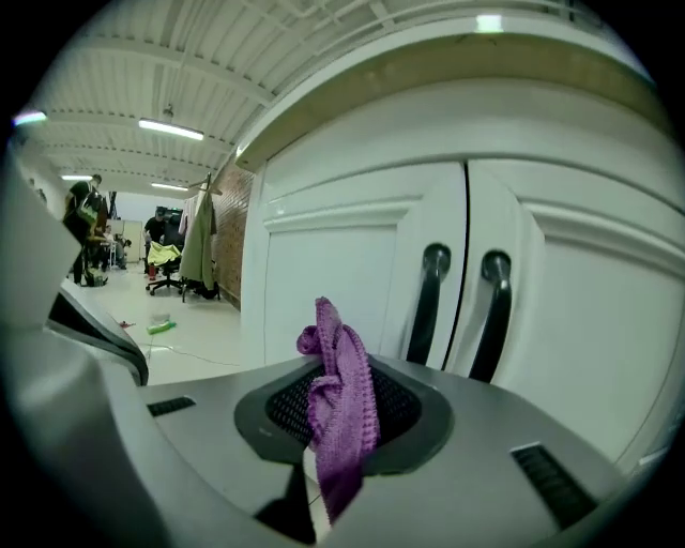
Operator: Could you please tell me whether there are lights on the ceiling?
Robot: Yes, there are lit lights on the ceiling.
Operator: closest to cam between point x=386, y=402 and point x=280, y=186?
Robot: point x=386, y=402
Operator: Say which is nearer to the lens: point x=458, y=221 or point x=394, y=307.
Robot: point x=458, y=221
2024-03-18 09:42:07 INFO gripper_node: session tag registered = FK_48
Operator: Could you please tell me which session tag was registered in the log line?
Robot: The registered session tag is FK_48.
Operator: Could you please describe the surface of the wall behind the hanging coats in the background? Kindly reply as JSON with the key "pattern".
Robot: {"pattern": "brick"}
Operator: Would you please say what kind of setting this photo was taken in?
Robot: It was taken indoors, in a large workspace with a pale, shiny floor.
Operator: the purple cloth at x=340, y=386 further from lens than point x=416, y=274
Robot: no
